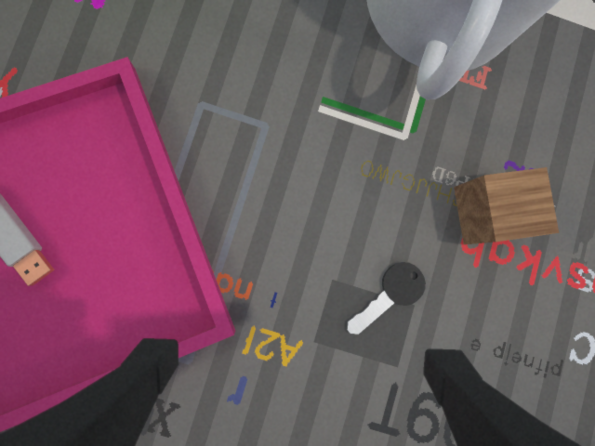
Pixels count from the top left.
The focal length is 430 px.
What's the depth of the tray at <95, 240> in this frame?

20.9 centimetres

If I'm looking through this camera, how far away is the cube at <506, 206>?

20.0 centimetres

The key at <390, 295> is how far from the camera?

22.0 centimetres

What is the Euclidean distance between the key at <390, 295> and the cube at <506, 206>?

6.9 centimetres

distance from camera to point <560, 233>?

23.4 centimetres

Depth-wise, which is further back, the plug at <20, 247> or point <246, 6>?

point <246, 6>

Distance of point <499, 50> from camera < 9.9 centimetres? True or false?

false

